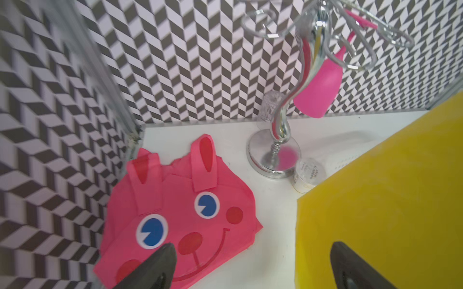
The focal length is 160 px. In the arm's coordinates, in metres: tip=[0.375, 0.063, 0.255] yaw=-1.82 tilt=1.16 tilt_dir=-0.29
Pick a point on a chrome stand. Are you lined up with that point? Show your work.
Chrome stand: at (275, 154)
Where the gripper would land if it went straight down: (224, 274)
Error right in the image ≈ 0.121 m
Error up in the image ≈ 0.235 m
Image right, in the arm's axes = (cos(yaw), sin(yaw)) = (cos(-1.82), sin(-1.82)) = (-0.247, -0.969)
Image up, in the arm's axes = (-sin(yaw), cos(yaw)) = (0.969, -0.247)
Move = error right × image right + error up × image up = 0.121 × (-0.247, -0.969) + 0.235 × (0.969, -0.247) = (0.198, -0.175) m
Target = tip + move = (0.375, 0.063) + (0.198, -0.175) = (0.573, -0.112) m
Distance to move = √(0.198² + (-0.175)²) = 0.264 m
Lined up (within 0.02 m)? 0.264 ≥ 0.02, so no
